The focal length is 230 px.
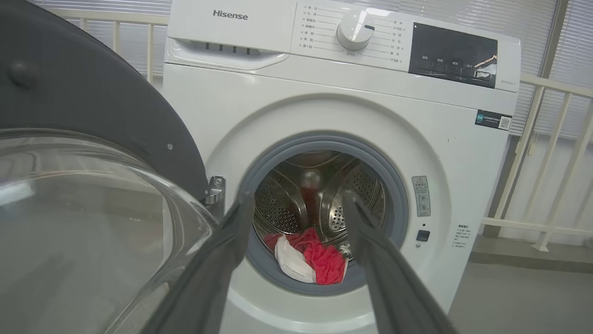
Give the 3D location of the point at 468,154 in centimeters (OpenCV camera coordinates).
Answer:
(29.6, -1.3, 38.5)

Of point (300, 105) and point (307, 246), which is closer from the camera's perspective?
point (300, 105)

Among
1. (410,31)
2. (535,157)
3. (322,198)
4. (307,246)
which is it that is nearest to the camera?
(410,31)

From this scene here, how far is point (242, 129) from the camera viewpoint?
0.390 metres

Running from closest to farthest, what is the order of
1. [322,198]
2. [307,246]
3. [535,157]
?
[307,246] → [322,198] → [535,157]

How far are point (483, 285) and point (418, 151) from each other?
1.083 metres

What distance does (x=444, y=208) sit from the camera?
0.412 m

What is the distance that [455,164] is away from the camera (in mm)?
388

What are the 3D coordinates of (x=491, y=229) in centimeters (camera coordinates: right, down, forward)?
(125.2, 43.3, 142.0)

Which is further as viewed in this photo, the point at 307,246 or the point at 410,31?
the point at 307,246

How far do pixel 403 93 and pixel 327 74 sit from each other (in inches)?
4.99

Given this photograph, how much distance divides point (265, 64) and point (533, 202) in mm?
1740

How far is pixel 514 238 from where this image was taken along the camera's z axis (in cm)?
140.8

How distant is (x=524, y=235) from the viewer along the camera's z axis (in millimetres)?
1379

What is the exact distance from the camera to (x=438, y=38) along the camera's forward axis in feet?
1.171

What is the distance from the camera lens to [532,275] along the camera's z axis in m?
1.117

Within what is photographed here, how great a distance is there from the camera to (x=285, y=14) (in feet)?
1.143

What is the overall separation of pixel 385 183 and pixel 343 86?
7.41 inches

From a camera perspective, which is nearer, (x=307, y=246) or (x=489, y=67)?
(x=489, y=67)

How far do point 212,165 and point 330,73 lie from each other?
0.251 metres

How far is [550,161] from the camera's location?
4.079ft

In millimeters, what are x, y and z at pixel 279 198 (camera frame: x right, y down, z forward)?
(-55, 123, 756)

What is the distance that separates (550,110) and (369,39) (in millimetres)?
1516
